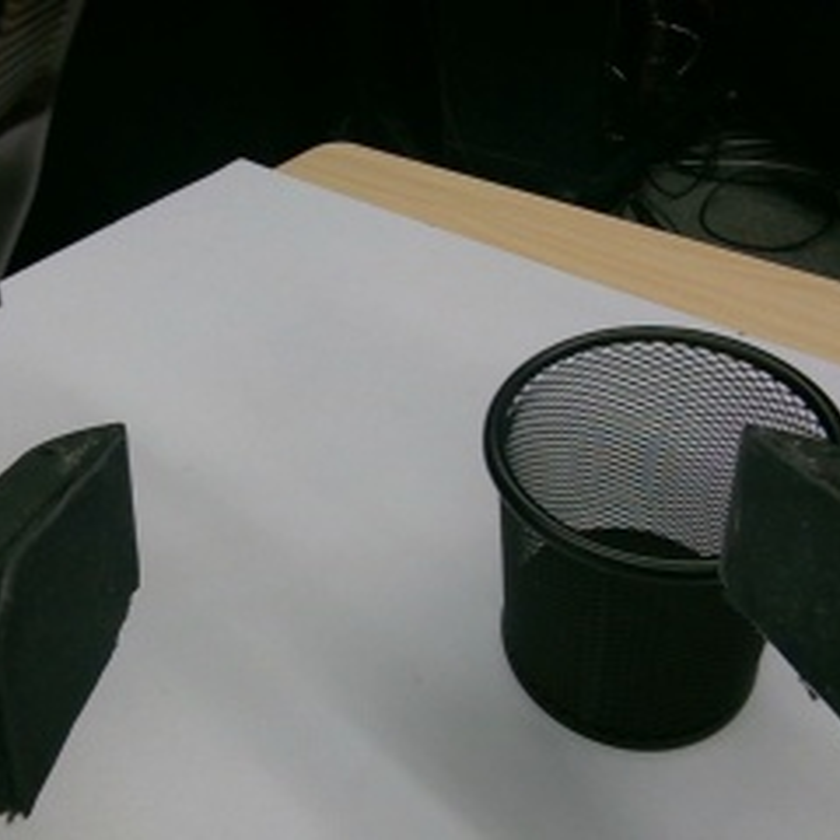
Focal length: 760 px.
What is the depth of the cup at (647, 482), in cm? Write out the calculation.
True span ≈ 12.5 cm
Endpoints: (553, 714), (708, 335)
Span in pixels = √((708 − 553)² + (714 − 335)²) = 409 px
Depth = focal length × true span ÷ span in pixels = 760 × 12.5 ÷ 409 = 23.2 cm
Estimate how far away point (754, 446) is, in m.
0.087
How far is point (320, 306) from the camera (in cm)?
43.5
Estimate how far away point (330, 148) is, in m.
0.638
